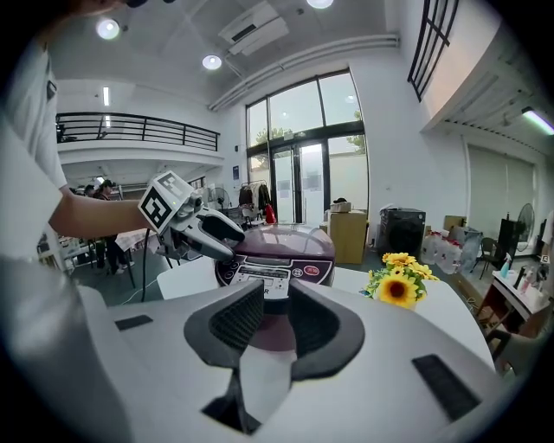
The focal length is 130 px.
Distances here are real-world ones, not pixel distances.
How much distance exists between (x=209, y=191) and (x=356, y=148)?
4.879 meters

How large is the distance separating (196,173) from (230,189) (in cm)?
270.5

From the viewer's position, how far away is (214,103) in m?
3.642

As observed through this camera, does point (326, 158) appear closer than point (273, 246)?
No

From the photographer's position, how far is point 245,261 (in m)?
0.223

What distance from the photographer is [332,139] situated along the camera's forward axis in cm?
279.9

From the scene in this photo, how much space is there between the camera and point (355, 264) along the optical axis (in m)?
1.894

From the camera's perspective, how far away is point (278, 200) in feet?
12.675

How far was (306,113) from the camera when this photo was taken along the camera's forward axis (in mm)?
2961

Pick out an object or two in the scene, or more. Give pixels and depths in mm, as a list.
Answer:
- cooker [281,246]: 254 mm

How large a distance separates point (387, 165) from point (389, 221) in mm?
1345

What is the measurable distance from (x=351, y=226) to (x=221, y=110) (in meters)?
6.011

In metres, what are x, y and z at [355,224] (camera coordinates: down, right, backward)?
(0.102, 1.140, -1.761)

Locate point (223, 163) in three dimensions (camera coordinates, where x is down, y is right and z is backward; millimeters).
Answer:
(-2024, -1996, -4468)

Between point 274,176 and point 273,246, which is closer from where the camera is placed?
point 273,246

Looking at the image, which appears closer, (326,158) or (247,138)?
(326,158)

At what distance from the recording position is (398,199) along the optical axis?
208.4 centimetres

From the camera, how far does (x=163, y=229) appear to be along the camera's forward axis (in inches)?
6.90
